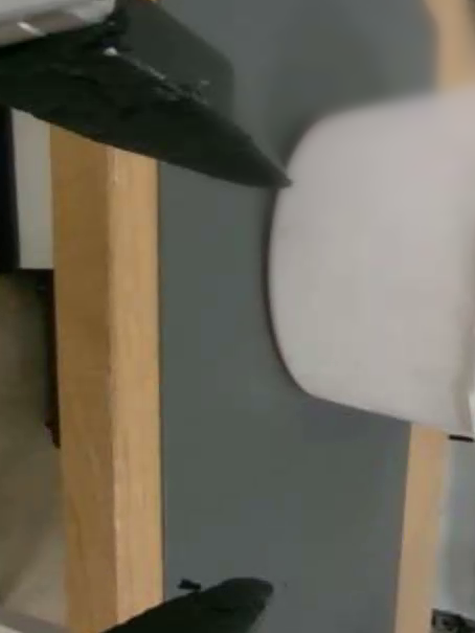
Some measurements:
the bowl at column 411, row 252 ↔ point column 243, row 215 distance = 7 cm.
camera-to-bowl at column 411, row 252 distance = 25 cm.
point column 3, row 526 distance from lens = 119 cm.
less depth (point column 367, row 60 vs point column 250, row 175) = Point column 250, row 175.
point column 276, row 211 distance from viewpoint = 29 cm.
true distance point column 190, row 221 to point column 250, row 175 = 12 cm.
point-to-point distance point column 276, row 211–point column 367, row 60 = 18 cm.
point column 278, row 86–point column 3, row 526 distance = 119 cm.
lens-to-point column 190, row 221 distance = 24 cm.
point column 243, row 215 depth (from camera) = 27 cm.
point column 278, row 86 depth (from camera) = 29 cm.
